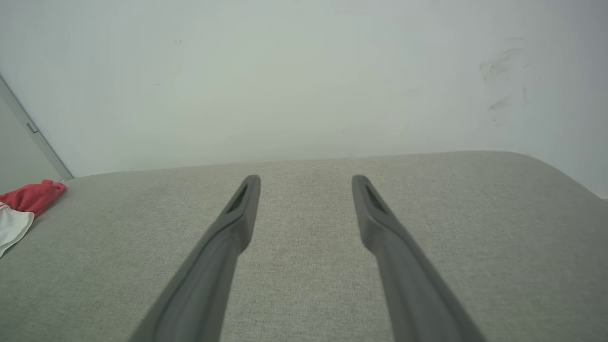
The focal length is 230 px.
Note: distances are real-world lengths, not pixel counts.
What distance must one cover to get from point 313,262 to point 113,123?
0.791 m

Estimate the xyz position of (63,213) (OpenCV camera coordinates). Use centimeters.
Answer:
(-43.9, 8.3, 40.3)

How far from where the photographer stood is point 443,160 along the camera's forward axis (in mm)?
403

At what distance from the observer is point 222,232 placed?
0.078 m

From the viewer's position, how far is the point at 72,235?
1.114 feet

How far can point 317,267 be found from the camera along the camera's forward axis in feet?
0.795

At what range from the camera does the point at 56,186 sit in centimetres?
46.8

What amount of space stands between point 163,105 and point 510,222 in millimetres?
784

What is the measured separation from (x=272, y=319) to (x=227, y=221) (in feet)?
0.559

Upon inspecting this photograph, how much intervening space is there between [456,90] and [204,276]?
640 mm

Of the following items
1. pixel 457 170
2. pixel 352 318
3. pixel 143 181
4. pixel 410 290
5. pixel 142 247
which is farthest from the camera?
pixel 143 181

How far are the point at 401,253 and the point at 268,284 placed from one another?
0.655ft

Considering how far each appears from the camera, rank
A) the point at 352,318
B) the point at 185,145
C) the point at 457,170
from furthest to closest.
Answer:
the point at 185,145 → the point at 457,170 → the point at 352,318

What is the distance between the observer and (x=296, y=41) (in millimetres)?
522

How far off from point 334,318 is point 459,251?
14.9cm

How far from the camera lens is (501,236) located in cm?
24.8

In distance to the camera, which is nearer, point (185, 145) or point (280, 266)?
point (280, 266)

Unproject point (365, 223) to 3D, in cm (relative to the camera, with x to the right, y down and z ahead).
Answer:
(2.3, 2.0, 8.5)

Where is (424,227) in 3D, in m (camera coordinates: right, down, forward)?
(0.144, 0.070, 0.271)

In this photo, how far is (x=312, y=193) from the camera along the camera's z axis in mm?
353

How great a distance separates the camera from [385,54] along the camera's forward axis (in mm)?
513

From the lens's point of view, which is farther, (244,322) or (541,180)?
(541,180)
